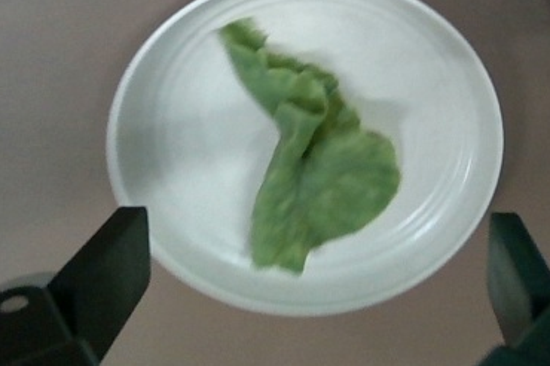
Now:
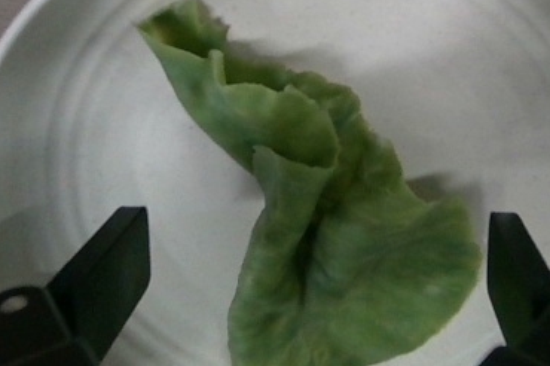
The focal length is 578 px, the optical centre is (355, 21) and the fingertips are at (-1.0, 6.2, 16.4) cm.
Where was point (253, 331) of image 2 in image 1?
[269, 206]
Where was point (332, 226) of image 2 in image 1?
[319, 149]
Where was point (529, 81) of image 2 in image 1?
[434, 76]
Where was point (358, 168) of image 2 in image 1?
[336, 118]
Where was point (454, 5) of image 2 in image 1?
[395, 33]
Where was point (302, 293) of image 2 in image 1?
[298, 188]
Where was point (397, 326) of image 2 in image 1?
[348, 216]
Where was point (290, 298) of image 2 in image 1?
[291, 190]
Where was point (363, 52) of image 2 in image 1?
[343, 54]
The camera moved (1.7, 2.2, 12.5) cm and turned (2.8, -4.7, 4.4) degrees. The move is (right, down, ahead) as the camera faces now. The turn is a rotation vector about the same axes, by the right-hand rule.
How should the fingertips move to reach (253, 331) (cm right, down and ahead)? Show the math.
In image 1: (269, 206)
Lens distortion: small
Without the rotation = (269, 206) rotated by (-2.8, 4.7, -4.4) degrees = (332, 240)
Shift in y = 240 - 331 = -91 px
Pixels from centre = 240 - 21 = 219 px
Depth = (focal length * move down - pixels from centre * move ahead) / shift = (578 * 2.2 - 219 * 12.5) / (-91) = (1271.6 - 2737.5) / (-91) = -1465.9 / (-91) = 16.1 cm
Right of the camera = (x - centre x) * depth / focal length = (253 - 355) * 16.1 / 578 = -2.8 cm
Down from the camera = (y - centre y) * depth / focal length = (331 - 21) * 16.1 / 578 = 8.6 cm
Offset = (right, down, depth) - fingertips = (-2.8, 8.6, 16.1) - (-1.0, 6.2, 16.4) = (-1.8, 2.4, -0.3) cm
Between the fingers? no
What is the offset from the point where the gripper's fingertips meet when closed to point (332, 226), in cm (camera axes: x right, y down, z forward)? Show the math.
In image 1: (319, 149)
Lens distortion: small
Without the rotation = (319, 149) rotated by (-2.8, 4.7, -4.4) degrees = (377, 179)
Shift in y = 179 - 226 = -47 px
Pixels from centre = 179 - 21 = 158 px
Depth = (focal length * move down - pixels from centre * move ahead) / shift = (578 * 2.2 - 158 * 12.5) / (-47) = (1271.6 - 1975) / (-47) = -703.4 / (-47) = 15.0 cm
Right of the camera = (x - centre x) * depth / focal length = (332 - 355) * 15.0 / 578 = -0.6 cm
Down from the camera = (y - centre y) * depth / focal length = (226 - 21) * 15.0 / 578 = 5.3 cm
Offset = (right, down, depth) - fingertips = (-0.6, 5.3, 15.0) - (-1.0, 6.2, 16.4) = (0.4, -0.9, -1.4) cm
Between the fingers? yes
